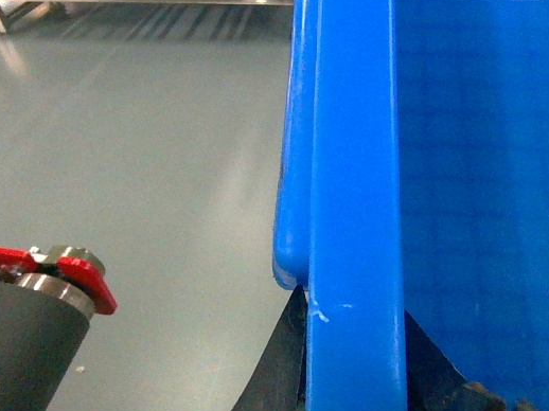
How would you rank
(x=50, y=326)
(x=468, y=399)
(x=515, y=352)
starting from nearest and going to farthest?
(x=468, y=399), (x=515, y=352), (x=50, y=326)

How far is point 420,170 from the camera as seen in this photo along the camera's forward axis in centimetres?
24.1

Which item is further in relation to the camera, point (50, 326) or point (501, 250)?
point (50, 326)

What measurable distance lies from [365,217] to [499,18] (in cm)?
26.1

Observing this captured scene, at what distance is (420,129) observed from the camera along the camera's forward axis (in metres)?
0.247

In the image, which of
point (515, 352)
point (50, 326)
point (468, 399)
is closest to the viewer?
point (468, 399)

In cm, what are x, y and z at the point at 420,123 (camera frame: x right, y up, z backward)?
(8.5, 4.8, -24.8)

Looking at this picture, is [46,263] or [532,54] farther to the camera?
[46,263]

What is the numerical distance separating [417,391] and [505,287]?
6.82 inches

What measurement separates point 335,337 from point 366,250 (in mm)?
14

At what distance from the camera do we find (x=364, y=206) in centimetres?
6.9

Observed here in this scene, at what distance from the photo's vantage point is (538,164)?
0.774ft

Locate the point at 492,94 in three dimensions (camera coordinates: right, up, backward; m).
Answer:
(0.130, 0.066, -0.249)

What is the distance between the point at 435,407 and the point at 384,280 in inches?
0.84

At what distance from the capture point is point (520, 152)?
23.9 cm

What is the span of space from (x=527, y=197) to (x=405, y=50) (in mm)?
115

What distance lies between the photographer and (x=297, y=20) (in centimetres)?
8.7

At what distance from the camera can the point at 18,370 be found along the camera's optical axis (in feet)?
1.176

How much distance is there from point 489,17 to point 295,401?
0.910 ft

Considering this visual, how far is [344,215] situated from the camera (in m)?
0.069

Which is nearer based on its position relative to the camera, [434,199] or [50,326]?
[434,199]

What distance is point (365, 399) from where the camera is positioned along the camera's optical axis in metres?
0.062

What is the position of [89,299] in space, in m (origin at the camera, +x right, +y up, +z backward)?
(-0.186, -0.095, -0.445)
